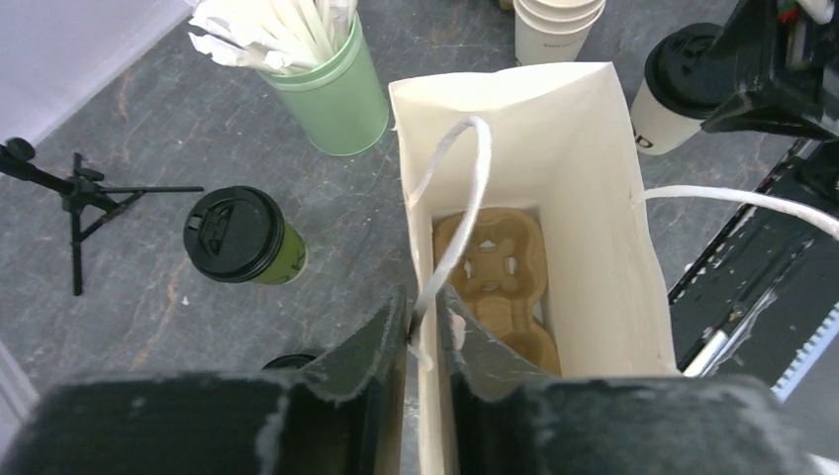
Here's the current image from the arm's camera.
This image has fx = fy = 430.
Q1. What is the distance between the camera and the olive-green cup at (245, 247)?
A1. 0.368 metres.

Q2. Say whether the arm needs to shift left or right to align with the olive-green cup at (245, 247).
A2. Left.

